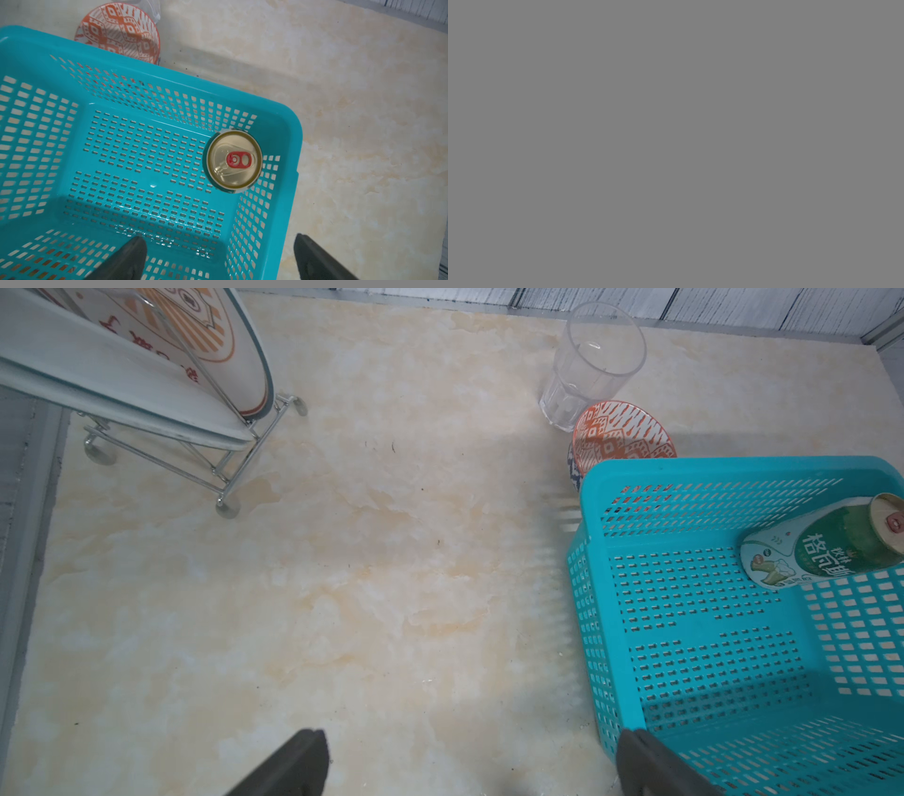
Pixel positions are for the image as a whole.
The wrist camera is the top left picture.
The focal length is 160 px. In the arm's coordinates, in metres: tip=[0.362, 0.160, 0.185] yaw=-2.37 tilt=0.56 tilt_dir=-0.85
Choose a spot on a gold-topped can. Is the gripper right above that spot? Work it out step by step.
Gold-topped can: pixel (233, 161)
Going straight down, the gripper lands at: (218, 191)
Error right in the image ≈ 0.013 m
Error up in the image ≈ 0.045 m
Image right, in the arm's axes = (cos(yaw), sin(yaw)) = (cos(-2.37), sin(-2.37)) = (-0.717, -0.697)
Image up, in the arm's axes = (-sin(yaw), cos(yaw)) = (0.697, -0.717)
Move = error right × image right + error up × image up = 0.013 × (-0.717, -0.697) + 0.045 × (0.697, -0.717) = (0.022, -0.041) m
New position = tip + move = (0.362, 0.160) + (0.022, -0.041) = (0.384, 0.119) m
Length of the move = √(0.022² + (-0.041)²) = 0.047 m
Lined up (within 0.02 m)? 0.047 ≥ 0.02, so no
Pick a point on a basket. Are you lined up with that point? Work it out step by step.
Basket: pixel (289, 146)
Going straight down, the gripper lands at: (218, 191)
Error right in the image ≈ 0.074 m
Error up in the image ≈ 0.060 m
Image right, in the arm's axes = (cos(yaw), sin(yaw)) = (cos(-2.37), sin(-2.37)) = (-0.717, -0.697)
Image up, in the arm's axes = (-sin(yaw), cos(yaw)) = (0.697, -0.717)
Move = error right × image right + error up × image up = 0.074 × (-0.717, -0.697) + 0.060 × (0.697, -0.717) = (-0.011, -0.095) m
New position = tip + move = (0.362, 0.160) + (-0.011, -0.095) = (0.351, 0.065) m
Length of the move = √((-0.011)² + (-0.095)²) = 0.096 m
Lined up (within 0.02 m)? 0.096 ≥ 0.02, so no
